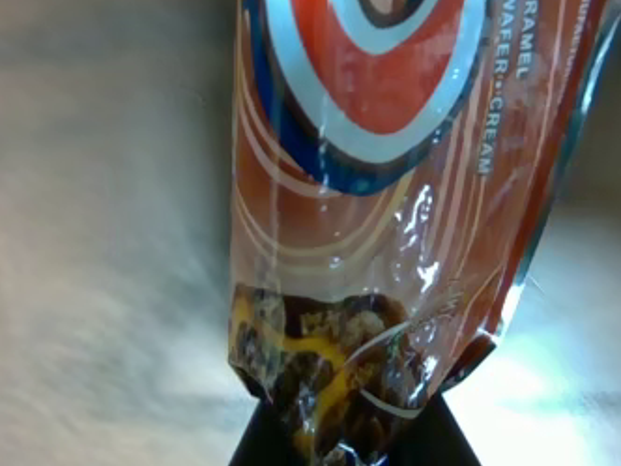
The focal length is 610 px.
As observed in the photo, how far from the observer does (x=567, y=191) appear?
0.271 feet

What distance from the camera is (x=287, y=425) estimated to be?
0.240 ft

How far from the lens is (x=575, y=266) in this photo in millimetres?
87

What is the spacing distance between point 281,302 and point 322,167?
17 millimetres

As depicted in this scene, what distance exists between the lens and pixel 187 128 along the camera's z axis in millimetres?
86

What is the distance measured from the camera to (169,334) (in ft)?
0.338

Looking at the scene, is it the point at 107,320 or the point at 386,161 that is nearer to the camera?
the point at 386,161

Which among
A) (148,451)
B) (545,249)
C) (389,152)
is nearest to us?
(389,152)

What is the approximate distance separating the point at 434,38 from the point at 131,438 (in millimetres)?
91

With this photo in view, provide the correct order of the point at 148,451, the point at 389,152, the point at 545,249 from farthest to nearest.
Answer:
the point at 148,451 > the point at 545,249 > the point at 389,152

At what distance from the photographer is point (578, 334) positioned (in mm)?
92

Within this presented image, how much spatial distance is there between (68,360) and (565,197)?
8.6 centimetres

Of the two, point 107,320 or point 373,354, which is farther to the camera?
point 107,320

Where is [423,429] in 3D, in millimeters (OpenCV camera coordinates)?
(13, 23, 72)

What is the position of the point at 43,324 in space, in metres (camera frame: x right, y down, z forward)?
(-0.045, 0.015, 0.106)

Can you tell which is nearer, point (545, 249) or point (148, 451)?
point (545, 249)

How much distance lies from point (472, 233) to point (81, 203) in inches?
2.34

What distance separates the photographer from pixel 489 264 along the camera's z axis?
0.232 ft

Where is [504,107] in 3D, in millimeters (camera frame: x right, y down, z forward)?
(21, -14, 64)

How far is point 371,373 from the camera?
2.79 inches

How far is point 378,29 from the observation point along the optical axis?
0.061 meters
